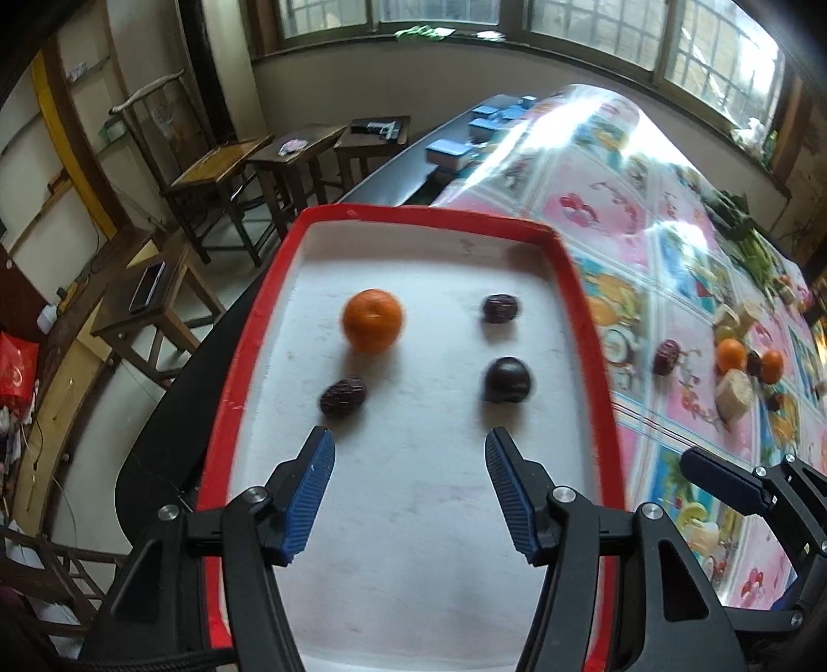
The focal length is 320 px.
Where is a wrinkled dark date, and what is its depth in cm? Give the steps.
Position in the image: (346, 395)
Endpoints: (321, 410), (366, 385)
Apparent span = sqrt((366 - 321)**2 + (410 - 385)**2) = 51 px
Physical span ~ 2.7 cm
Depth = focal length * physical span / apparent span = 320 * 2.7 / 51 = 16.9 cm
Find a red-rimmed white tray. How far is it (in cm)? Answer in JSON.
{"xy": [409, 575], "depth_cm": 12.7}
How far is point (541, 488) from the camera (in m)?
0.078
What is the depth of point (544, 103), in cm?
33.8
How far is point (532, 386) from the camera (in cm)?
16.7
